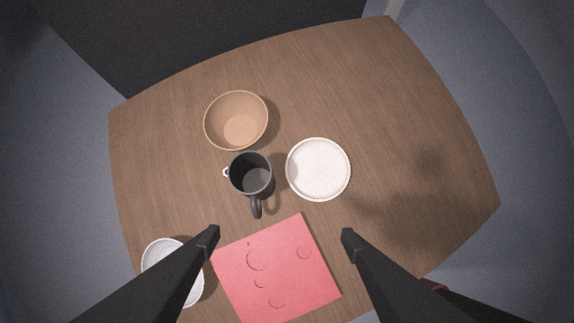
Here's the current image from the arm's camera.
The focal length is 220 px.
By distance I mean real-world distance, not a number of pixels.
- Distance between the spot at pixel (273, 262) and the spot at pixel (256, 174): 17 centimeters
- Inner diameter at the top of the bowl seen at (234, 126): 12 centimeters
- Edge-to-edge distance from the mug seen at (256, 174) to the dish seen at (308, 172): 2 centimeters
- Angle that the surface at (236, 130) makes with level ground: 0°
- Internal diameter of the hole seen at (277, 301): 3 centimeters
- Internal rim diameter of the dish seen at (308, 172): 12 centimeters
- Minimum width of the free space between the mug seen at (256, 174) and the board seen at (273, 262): 3 centimeters
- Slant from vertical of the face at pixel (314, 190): 88°
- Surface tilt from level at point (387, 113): 0°
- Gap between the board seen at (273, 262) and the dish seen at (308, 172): 3 centimeters
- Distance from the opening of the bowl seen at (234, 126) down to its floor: 5 centimeters
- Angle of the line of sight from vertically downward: 15°
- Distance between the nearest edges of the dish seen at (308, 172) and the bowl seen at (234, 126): 6 centimeters
